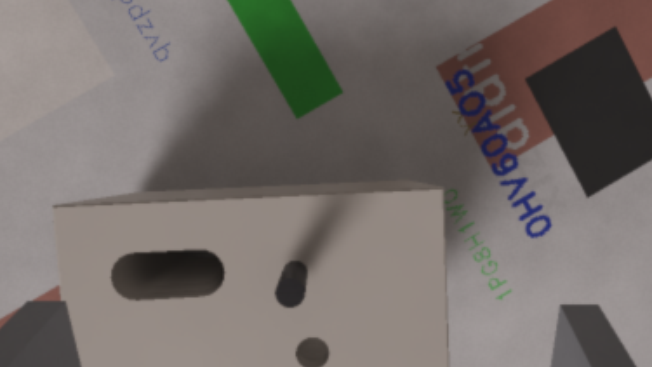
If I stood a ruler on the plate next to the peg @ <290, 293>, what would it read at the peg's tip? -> 2.2 centimeters
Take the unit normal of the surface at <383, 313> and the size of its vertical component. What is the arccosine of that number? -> 0 deg
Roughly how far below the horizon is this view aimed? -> 88 deg
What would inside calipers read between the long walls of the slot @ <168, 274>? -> 1.1 centimeters
